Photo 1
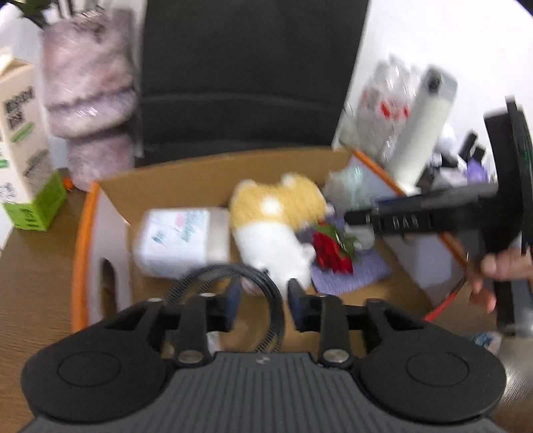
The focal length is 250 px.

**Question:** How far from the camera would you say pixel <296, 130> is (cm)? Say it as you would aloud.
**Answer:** Thirty centimetres

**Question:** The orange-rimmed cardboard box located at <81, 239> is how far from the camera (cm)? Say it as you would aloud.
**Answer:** Fifteen centimetres

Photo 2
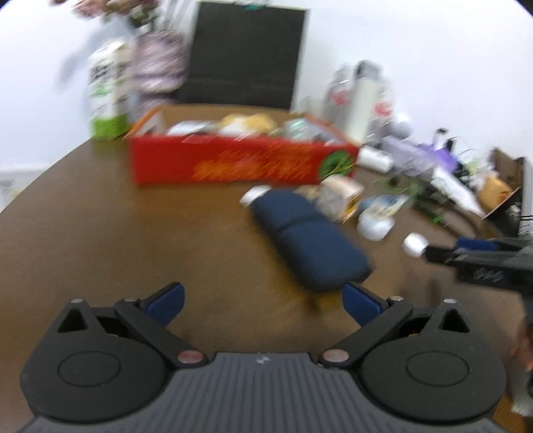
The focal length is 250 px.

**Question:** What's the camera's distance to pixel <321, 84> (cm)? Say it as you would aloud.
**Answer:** Fifty-nine centimetres

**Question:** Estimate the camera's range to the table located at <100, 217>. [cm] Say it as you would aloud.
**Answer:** Twenty-four centimetres

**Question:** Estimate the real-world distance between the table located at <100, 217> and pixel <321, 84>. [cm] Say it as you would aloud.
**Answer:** Sixty-two centimetres

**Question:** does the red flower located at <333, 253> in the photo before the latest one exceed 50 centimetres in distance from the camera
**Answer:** No

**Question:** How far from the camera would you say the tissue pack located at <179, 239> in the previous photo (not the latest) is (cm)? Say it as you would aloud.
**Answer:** Twenty centimetres

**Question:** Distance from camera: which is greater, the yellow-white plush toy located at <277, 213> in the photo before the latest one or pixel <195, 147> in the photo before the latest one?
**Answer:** Pixel <195, 147> in the photo before the latest one

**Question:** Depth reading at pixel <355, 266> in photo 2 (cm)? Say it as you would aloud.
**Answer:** Nineteen centimetres

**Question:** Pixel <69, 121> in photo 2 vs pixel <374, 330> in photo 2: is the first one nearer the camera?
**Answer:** No

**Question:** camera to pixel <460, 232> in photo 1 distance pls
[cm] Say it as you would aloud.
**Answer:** Thirteen centimetres

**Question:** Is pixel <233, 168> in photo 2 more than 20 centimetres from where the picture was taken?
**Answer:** Yes

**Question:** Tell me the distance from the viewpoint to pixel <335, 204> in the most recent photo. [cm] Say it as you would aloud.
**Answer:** Twenty-nine centimetres

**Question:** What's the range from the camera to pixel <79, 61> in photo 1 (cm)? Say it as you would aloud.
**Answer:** Sixteen centimetres

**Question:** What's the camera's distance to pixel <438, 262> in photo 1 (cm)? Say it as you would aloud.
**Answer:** Twenty-two centimetres

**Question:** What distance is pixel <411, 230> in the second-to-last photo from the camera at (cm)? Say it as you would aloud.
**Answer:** Seventeen centimetres

